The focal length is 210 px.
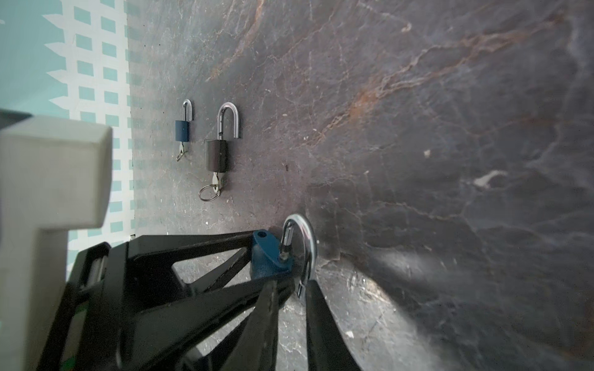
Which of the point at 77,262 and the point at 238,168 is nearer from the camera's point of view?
the point at 77,262

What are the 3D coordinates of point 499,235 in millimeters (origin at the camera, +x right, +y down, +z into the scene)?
(69, 18, 69)

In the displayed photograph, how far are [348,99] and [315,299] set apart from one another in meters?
0.087

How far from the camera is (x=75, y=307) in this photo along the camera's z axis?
0.092 metres

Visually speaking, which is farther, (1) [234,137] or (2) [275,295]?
(1) [234,137]

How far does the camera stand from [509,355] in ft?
0.226

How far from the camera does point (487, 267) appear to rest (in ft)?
0.235

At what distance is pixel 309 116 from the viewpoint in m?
0.124

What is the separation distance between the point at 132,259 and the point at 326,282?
0.108 m

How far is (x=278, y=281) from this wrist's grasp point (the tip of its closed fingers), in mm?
26

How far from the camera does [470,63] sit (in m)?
0.072

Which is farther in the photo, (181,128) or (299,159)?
(181,128)

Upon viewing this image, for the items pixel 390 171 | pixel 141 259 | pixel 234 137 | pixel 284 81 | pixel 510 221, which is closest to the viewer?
pixel 510 221

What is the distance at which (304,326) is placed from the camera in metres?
0.135

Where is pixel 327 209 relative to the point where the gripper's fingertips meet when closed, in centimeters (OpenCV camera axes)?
(2.1, -3.4, 2.4)

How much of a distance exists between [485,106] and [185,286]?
0.180m

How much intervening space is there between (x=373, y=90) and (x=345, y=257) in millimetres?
80

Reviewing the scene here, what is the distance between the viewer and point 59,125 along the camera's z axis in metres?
0.062

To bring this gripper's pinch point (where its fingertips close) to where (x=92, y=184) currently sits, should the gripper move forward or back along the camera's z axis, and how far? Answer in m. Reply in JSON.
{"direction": "back", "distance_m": 0.030}

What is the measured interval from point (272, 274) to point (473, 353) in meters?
0.095

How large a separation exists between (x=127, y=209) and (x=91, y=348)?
29.06 inches

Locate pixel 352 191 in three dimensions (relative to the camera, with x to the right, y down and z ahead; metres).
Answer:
(0.031, 0.006, 0.106)

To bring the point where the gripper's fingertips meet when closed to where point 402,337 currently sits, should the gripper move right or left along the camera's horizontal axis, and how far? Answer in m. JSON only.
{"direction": "right", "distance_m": 0.050}

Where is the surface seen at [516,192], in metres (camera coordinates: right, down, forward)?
(0.071, 0.004, 0.066)

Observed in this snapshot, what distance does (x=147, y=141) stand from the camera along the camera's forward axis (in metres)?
0.436

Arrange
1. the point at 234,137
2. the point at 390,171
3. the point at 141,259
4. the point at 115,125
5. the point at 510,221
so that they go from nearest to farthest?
the point at 510,221 < the point at 390,171 < the point at 141,259 < the point at 234,137 < the point at 115,125

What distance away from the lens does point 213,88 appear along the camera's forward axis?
210 millimetres
